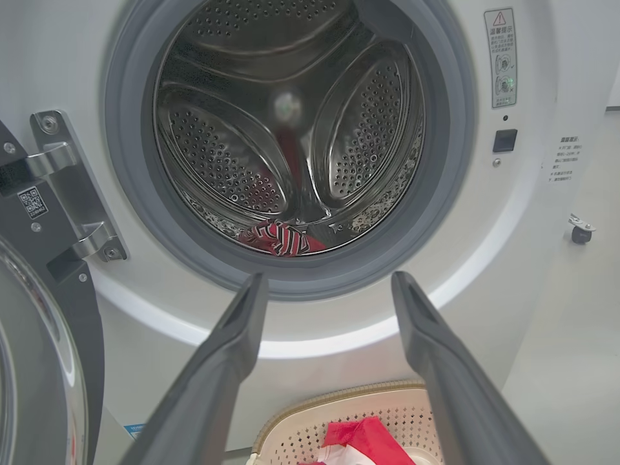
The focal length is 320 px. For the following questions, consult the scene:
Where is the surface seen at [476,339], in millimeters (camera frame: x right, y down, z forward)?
(212, 136, 394)

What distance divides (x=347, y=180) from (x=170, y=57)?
18.5 centimetres

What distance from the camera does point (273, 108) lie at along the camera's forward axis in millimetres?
281

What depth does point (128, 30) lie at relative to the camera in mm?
215

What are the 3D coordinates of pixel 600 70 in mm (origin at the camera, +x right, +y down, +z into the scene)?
(244, -136, 242)

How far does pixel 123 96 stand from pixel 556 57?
1.149 feet

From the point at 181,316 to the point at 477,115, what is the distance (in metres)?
0.356

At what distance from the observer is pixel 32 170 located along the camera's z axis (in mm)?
224

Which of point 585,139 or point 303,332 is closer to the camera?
point 585,139

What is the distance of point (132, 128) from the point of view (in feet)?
0.836

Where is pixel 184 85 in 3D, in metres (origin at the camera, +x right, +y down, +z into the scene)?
(-0.104, -0.123, 0.262)

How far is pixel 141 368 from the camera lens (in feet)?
1.169

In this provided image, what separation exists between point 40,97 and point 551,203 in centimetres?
45.7

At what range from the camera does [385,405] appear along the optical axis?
413 mm

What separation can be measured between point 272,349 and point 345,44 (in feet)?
1.064

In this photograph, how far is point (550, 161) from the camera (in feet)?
0.929

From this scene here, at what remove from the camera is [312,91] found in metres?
0.275

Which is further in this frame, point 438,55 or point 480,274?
point 480,274

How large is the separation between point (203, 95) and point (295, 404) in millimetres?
369

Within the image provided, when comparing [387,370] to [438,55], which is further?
[387,370]

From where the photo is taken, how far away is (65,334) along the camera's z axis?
0.759 ft
